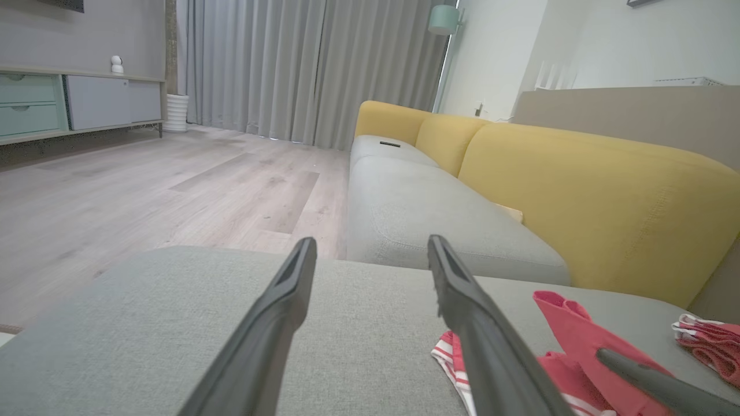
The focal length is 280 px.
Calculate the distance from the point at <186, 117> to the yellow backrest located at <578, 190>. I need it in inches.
It comes to 134.4 inches.
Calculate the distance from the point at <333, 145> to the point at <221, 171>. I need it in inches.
It comes to 76.8 inches.
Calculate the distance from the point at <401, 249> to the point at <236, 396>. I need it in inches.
It comes to 24.3 inches.
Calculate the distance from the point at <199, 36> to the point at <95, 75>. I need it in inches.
It comes to 75.1 inches.
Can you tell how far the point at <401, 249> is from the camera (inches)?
Maybe 26.0 inches.
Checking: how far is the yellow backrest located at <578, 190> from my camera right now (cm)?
Close to 81.6 centimetres.
